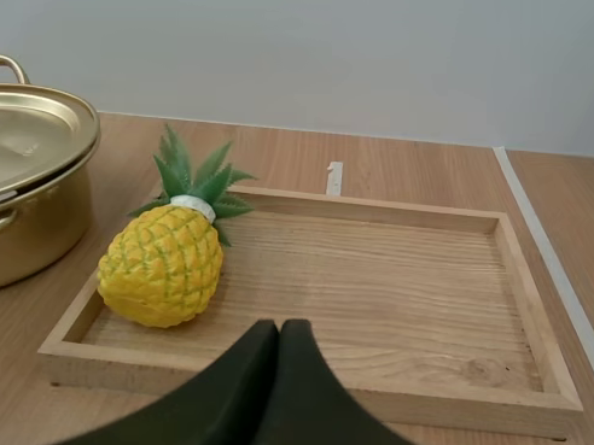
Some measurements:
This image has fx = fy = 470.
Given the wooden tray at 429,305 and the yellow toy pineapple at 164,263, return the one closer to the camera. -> yellow toy pineapple
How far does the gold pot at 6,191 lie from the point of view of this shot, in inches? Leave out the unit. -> 9.9
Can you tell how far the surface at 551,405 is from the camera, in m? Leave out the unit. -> 0.211
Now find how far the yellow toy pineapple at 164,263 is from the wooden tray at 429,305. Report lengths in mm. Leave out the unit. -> 155
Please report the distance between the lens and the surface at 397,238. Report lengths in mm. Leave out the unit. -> 332
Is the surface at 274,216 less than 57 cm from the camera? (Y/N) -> Y
